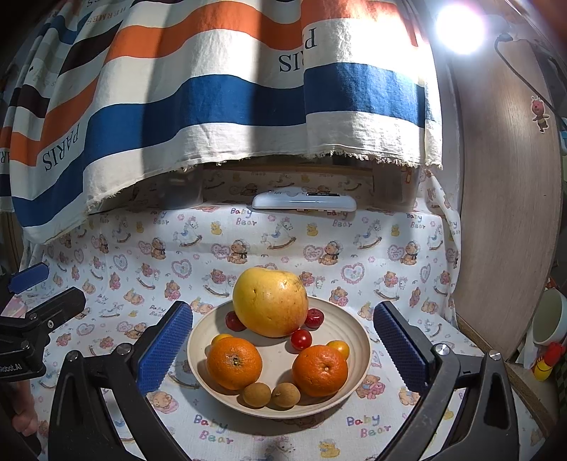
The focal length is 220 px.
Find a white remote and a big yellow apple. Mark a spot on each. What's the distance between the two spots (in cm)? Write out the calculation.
White remote: at (288, 197), depth ≈ 28.2 cm
Big yellow apple: at (270, 303), depth ≈ 21.5 cm
Offset across the image ≈ 12.1 cm
Depth offset = 28.2 - 21.5 = 6.7 cm
Distance = √(offset across the image² + depth offset²) = √(12.1² + 6.7²) = 13.8 cm
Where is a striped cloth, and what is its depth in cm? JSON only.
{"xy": [127, 92], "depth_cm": 17.3}
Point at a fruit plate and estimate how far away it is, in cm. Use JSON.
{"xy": [278, 354], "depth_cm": 21.5}
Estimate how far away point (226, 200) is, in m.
0.361
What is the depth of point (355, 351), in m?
0.208
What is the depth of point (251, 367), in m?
0.161
